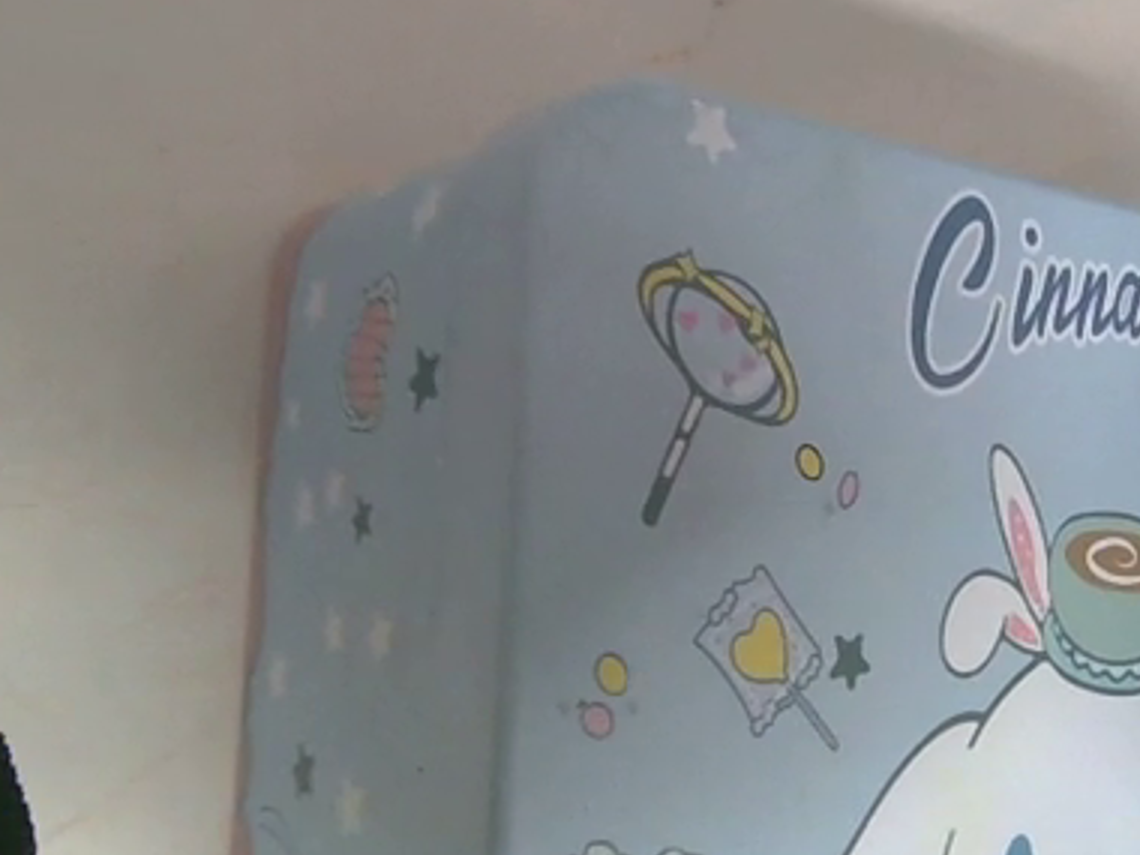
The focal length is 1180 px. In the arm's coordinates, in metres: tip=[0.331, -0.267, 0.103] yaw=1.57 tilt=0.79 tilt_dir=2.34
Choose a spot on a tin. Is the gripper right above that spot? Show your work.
Tin: pixel (823, 541)
Where the gripper would land: (543, 774)
Error right in the image ~ 0.033 m
Error up in the image ~ 0.018 m
Image right, in the arm's axes = (cos(yaw), sin(yaw)) = (cos(1.57), sin(1.57)) = (0.001, 1.000)
Image up, in the arm's axes = (-sin(yaw), cos(yaw)) = (-1.000, 0.001)
Move = error right * image right + error up * image up = 0.033 * (0.001, 1.000) + 0.018 * (-1.000, 0.001) = (-0.018, 0.033) m
Goal = tip + move = (0.331, -0.267) + (-0.018, 0.033) = (0.313, -0.234) m
Length of the move = sqrt((-0.018)**2 + 0.033**2) = 0.038 m
Lined up (within 0.02 m)? 0.038 >= 0.02, so no
